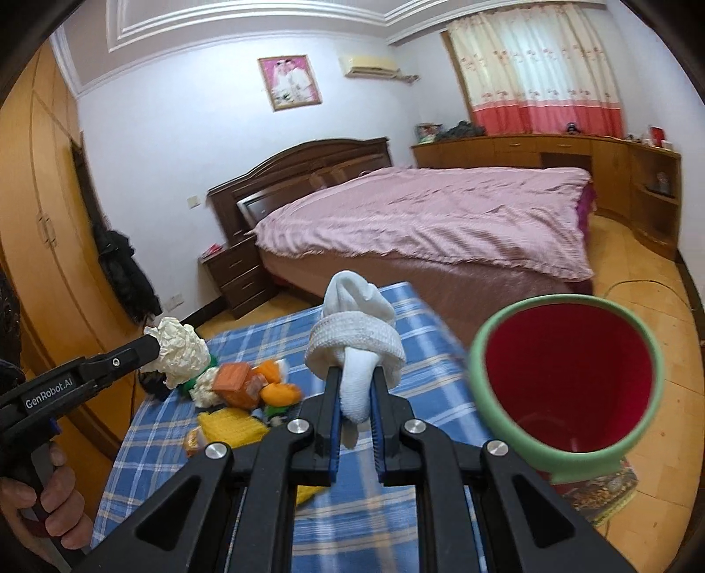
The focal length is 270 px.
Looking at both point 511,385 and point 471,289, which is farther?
point 471,289

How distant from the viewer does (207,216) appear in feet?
6.249

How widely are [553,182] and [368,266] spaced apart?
1135 millimetres

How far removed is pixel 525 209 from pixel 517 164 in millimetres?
2218

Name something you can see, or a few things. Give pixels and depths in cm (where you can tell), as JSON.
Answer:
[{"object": "wardrobe", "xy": [39, 228]}, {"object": "rolled white sock", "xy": [356, 335], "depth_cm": 12.5}, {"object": "pink bed", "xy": [432, 212]}, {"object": "green-rimmed red bin", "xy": [569, 384], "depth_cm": 31.9}]

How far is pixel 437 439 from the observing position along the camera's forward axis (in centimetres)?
6.9

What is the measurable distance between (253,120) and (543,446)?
2.694 metres

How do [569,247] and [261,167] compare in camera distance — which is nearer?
[569,247]

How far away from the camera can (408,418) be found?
8.2 centimetres

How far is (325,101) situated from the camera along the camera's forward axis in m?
2.230

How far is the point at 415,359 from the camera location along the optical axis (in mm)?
329

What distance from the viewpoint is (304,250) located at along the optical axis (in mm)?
1369

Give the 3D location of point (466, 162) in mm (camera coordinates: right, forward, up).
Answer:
(1324, 2650, 1682)

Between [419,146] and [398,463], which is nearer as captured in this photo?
[398,463]

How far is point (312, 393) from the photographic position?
331 mm

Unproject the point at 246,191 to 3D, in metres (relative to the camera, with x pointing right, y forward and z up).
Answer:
(-0.902, 2.017, 0.976)

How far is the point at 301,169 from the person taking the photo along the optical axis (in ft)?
7.427

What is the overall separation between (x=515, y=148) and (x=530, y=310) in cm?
286.4
